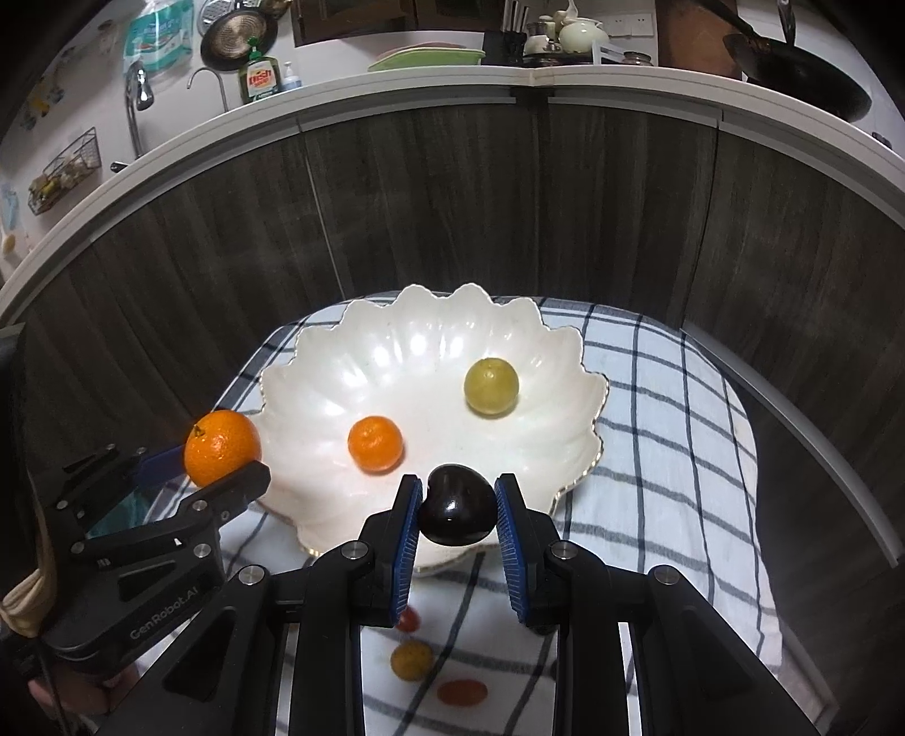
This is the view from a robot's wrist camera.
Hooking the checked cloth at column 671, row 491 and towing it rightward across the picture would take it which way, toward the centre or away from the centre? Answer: away from the centre
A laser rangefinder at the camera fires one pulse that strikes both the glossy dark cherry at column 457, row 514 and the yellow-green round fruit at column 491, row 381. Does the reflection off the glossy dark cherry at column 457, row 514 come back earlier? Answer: yes
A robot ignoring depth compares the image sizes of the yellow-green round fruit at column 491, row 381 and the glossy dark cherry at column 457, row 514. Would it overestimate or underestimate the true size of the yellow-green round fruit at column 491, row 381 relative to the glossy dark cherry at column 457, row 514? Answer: underestimate
